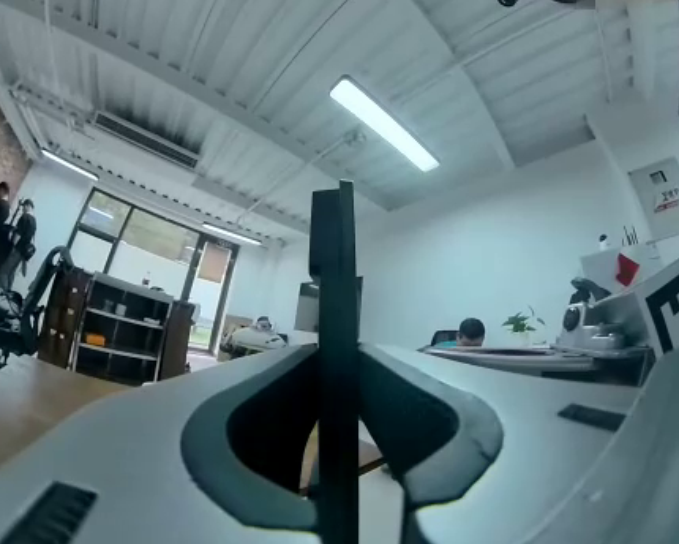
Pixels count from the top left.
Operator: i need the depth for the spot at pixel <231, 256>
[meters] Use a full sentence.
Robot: The range from the camera to the spot at pixel <231, 256> is 5.04 metres.
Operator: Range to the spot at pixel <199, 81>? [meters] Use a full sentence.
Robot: Measured from the camera, the spot at pixel <199, 81> is 1.56 metres away.
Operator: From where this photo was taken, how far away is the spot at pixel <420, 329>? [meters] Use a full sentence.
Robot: The spot at pixel <420, 329> is at a depth of 2.53 metres.
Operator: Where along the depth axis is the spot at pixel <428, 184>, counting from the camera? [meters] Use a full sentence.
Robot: The distance between the lens and the spot at pixel <428, 184> is 2.74 metres.
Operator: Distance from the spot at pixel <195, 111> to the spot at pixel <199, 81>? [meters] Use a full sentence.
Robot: The Euclidean distance from the spot at pixel <199, 81> to the spot at pixel <195, 111> measures 0.46 metres.
